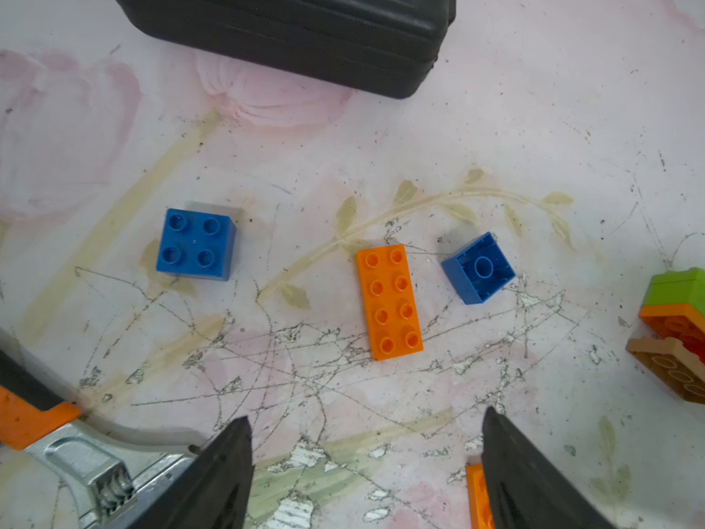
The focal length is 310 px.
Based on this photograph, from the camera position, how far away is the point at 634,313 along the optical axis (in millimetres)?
232

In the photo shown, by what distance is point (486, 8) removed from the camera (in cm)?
25.6

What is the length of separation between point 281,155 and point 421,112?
0.11 m

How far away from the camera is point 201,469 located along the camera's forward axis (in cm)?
7.6

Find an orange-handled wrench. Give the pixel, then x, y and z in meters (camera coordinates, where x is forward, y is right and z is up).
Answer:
(27, 420), at (0.149, -0.145, -0.066)

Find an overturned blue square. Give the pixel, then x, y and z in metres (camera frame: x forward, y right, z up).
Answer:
[478,267], at (0.201, 0.083, -0.002)

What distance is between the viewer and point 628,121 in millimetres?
265

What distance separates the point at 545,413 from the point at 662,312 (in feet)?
0.38

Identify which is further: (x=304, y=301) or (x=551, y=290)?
(x=551, y=290)

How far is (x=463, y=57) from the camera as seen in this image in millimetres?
243

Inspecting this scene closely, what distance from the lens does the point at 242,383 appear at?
0.18 m

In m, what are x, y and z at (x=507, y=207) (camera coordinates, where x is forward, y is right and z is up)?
(0.228, 0.117, 0.041)

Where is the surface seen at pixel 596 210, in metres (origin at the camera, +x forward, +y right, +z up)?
(0.242, 0.199, 0.041)

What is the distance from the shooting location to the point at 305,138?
209mm

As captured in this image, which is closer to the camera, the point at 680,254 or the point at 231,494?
the point at 231,494

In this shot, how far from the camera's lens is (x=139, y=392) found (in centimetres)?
16.9

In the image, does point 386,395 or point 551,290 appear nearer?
point 386,395

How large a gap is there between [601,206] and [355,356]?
23.0cm

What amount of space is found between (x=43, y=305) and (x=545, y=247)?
0.31 meters
